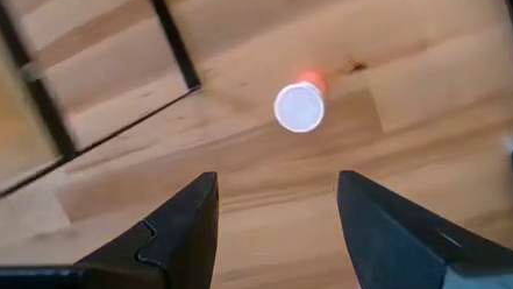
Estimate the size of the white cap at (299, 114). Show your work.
Physical size ≈ 2.7 cm
Edge pixels: (299, 83), (299, 132)
Apparent size = 132 - 83 = 49 px
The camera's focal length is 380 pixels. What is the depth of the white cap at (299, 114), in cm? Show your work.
Depth = focal length × physical size / apparent size = 380 × 2.7 / 49 = 20.9 cm
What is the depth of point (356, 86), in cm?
25.7
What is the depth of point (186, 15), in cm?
27.3
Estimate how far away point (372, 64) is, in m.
0.251
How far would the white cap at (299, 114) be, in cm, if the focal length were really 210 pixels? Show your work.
Depth = focal length × physical size / apparent size = 210 × 2.7 / 49 = 11.6 cm
